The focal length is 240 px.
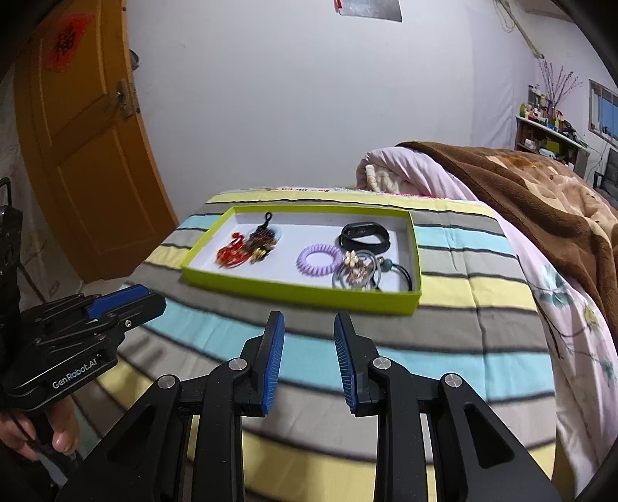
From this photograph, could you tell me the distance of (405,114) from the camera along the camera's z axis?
3.772 feet

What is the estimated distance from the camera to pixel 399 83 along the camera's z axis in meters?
1.03

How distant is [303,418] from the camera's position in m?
0.16

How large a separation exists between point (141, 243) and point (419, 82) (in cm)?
183.8

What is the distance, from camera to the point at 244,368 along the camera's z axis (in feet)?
0.25

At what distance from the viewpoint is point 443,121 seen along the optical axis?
1.19 m

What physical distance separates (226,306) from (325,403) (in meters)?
0.15

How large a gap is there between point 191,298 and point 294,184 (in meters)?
1.18

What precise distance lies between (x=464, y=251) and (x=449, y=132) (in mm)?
1515

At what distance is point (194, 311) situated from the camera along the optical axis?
0.25 meters

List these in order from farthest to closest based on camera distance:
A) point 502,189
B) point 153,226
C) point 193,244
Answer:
point 153,226 > point 502,189 > point 193,244

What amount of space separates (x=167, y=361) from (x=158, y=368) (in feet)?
0.04

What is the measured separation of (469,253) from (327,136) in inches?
45.44

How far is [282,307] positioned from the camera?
0.24m

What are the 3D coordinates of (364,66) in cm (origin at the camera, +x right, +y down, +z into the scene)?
(31.5, -104.7, 95.1)

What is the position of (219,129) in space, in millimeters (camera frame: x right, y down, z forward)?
(-460, -691, 1064)

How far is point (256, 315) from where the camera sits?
240 millimetres

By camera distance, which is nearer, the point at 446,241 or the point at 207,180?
the point at 446,241

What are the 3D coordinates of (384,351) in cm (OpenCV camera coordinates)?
(6.9, 8.1, 19.1)

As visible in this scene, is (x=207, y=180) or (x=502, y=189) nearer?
(x=502, y=189)

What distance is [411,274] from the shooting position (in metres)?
0.25

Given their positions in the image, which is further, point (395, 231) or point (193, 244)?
point (193, 244)

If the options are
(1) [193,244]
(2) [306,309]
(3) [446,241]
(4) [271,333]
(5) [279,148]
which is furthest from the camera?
(5) [279,148]
